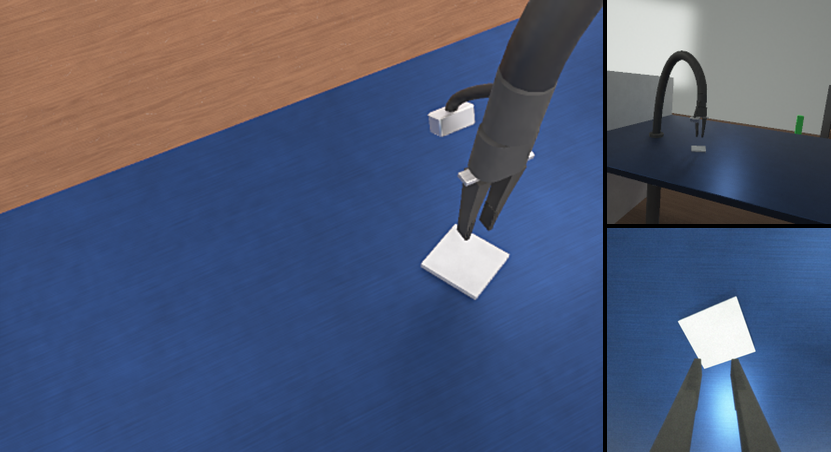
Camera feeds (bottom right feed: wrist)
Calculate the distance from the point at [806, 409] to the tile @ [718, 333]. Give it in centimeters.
21.5 cm
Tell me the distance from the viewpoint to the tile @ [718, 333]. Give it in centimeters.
17.4 cm
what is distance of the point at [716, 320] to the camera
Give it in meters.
0.167 m
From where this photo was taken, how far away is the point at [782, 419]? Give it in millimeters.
250 mm
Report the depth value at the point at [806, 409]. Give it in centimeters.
23.7 cm
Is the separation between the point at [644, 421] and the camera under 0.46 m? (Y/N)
Y
